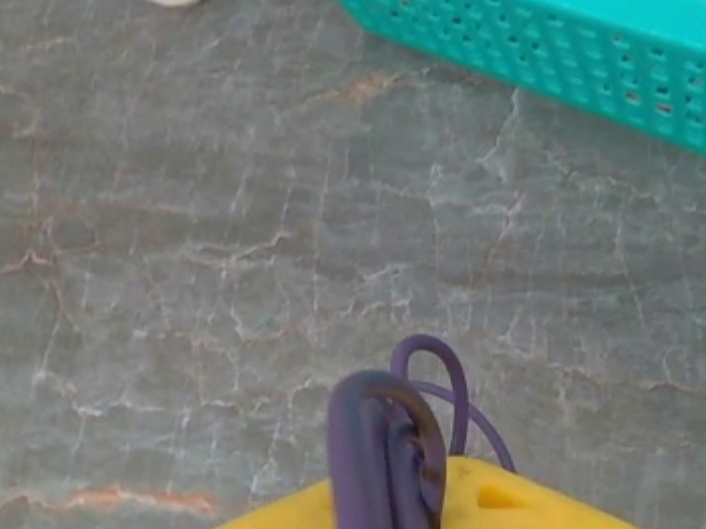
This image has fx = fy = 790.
Question: Find the distance between the surface at [493, 513] and the camera. Measure in centimetres. Leave out the unit.
Answer: 7.7

Question: How far is the surface at [361, 180] away from the surface at [182, 63]? Measure in centimetres. Leave out the unit.
Answer: 11.2

Question: I want to know how far the surface at [387, 473] is from the surface at [495, 135]. Measure in centimetres. Leave out the unit.
Answer: 23.2

Question: If I drew a straight line from the surface at [532, 493] to the surface at [493, 513], how long would it be? Measure in centimetres. Leave out the unit.
Answer: 0.6

Question: What distance separates the surface at [182, 63] from the camera? Measure in centimetres. Leave out the unit.
Answer: 35.3

